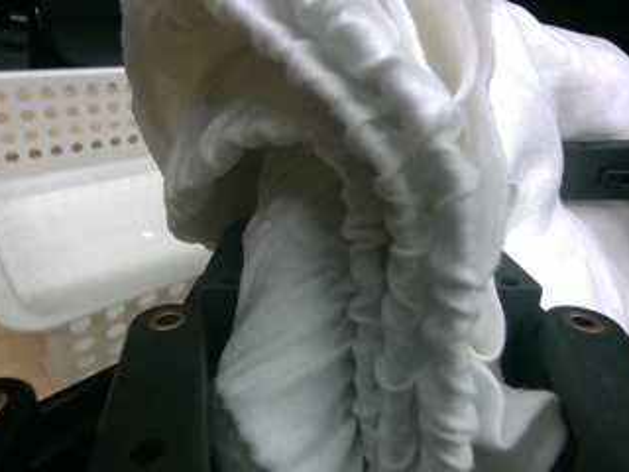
Need depth of the spot at (32,303) from the camera. No need to be exact.
Answer:
about 25 centimeters
Looking at this photo, what's the depth of the basket at pixel (42,225)? No need to be exact.
Answer:
about 30 centimeters
Who's closer to the camera, the spot at (0,58) or the spot at (384,353)?
Answer:
the spot at (384,353)
The spot at (346,99) is how far from the camera? No need to be exact.
Answer:
about 5 centimeters
The spot at (148,321) or the spot at (52,307), farther from camera?
Answer:
the spot at (52,307)
Compute the depth of the spot at (93,205) in camera coordinates. No need to be exact.
Answer:
about 32 centimeters
